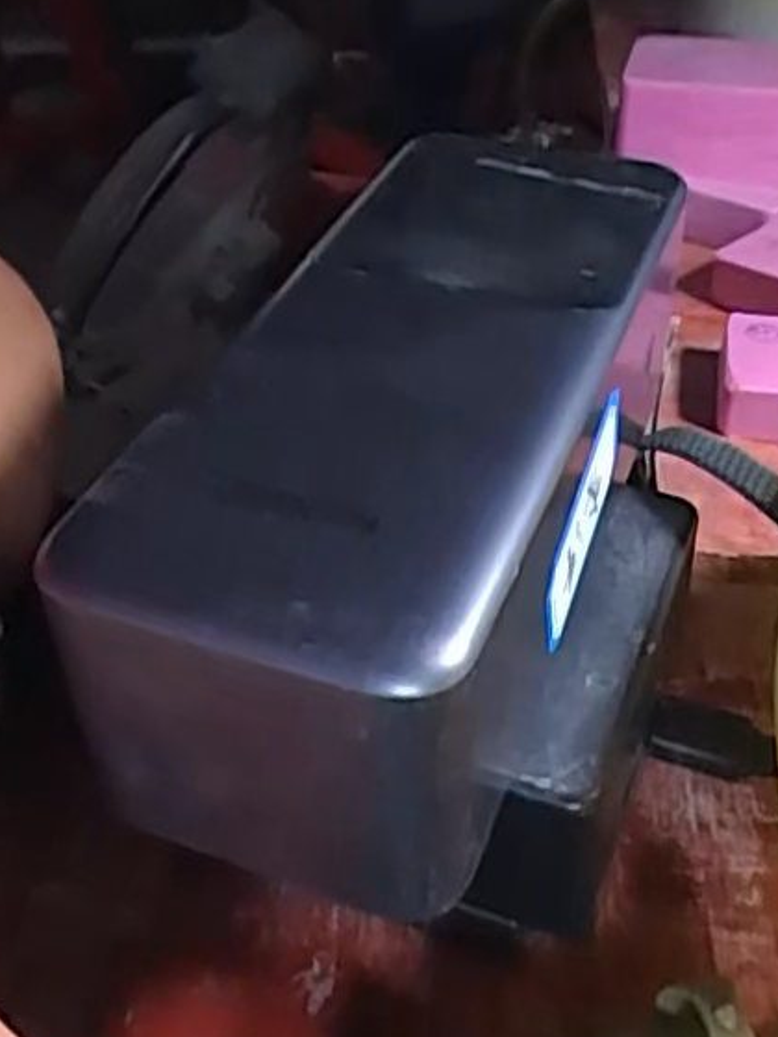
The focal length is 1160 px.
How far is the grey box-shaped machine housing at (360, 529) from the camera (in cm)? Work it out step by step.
Edges: (450, 134), (294, 885)
Real size ≈ 11.5 cm
Size in the image = √((450 - 294)² + (885 - 134)²) = 767 px
Depth = focal length × real size / size in the image = 1160 × 11.5 / 767 = 17.4 cm
